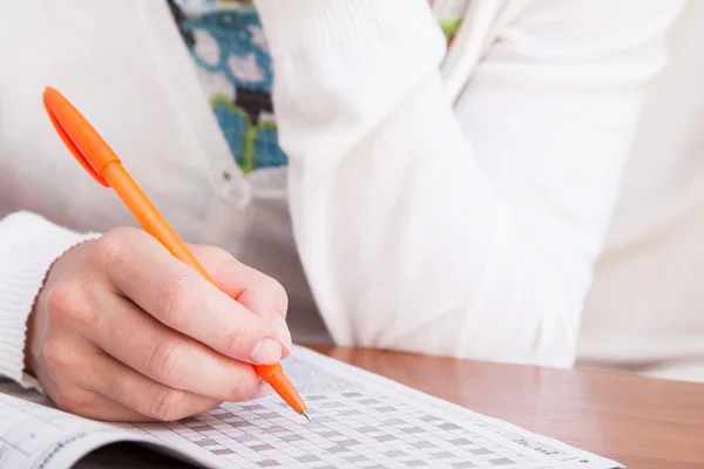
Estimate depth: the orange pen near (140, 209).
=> About 41.0 centimeters
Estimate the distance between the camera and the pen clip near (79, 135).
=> About 42.7 centimeters
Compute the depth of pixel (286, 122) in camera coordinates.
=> About 54.8 centimeters
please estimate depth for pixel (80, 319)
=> About 40.1 centimeters
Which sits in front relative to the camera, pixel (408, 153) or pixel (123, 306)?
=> Pixel (123, 306)
